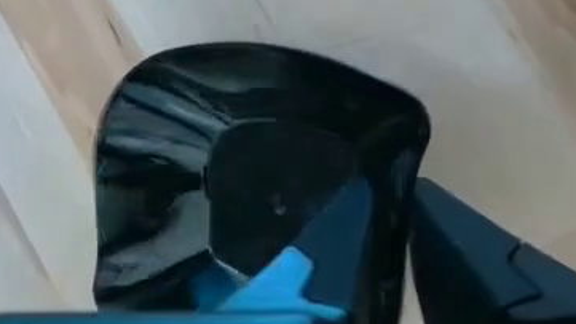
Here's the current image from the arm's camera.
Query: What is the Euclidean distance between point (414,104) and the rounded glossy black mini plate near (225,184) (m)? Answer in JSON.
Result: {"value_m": 0.046}
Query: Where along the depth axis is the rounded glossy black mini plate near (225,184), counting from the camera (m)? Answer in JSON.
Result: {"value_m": 0.121}
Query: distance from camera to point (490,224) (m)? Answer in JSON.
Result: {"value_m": 0.081}
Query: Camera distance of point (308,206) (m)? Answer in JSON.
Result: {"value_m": 0.115}
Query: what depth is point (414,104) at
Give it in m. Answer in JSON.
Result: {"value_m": 0.116}
